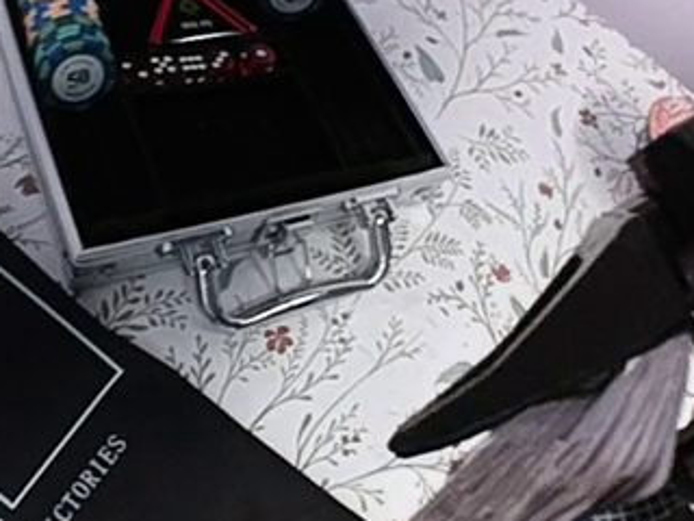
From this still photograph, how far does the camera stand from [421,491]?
12.97 inches

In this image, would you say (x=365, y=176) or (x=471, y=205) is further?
(x=471, y=205)

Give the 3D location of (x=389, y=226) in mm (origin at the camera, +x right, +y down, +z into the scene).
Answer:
(21, -17, 368)

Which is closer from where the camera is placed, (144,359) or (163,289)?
(144,359)

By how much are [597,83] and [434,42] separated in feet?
0.491

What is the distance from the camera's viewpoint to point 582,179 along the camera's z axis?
482 mm

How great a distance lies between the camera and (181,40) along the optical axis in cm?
38.4

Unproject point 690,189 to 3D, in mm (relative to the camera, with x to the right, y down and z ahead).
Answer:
(67, -13, 134)

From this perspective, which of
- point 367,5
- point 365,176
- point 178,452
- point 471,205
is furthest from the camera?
point 367,5

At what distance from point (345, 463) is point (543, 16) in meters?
0.410

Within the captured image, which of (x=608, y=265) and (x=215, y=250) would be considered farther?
(x=215, y=250)

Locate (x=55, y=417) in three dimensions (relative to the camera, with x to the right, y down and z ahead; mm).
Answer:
(-112, 63, 267)

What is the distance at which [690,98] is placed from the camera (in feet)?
2.001

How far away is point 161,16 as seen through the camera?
383 millimetres

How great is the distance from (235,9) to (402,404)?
242 millimetres

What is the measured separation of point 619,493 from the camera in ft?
0.280

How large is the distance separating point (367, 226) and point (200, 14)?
0.519 feet

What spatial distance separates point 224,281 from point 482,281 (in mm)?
146

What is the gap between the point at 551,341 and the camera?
0.138 meters

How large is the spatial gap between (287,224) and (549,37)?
0.330 m

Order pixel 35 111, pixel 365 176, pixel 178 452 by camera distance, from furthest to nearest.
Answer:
pixel 365 176, pixel 35 111, pixel 178 452

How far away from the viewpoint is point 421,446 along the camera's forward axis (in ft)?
0.523

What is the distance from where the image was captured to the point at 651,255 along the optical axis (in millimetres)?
130
